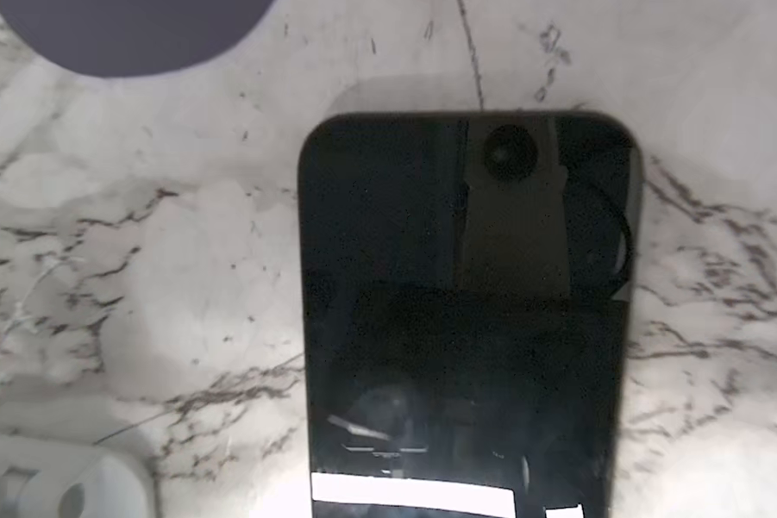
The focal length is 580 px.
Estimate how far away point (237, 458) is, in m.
0.153
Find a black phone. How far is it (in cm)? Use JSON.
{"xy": [466, 217], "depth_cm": 12.0}
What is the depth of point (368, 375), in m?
0.132
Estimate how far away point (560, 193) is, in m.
0.116
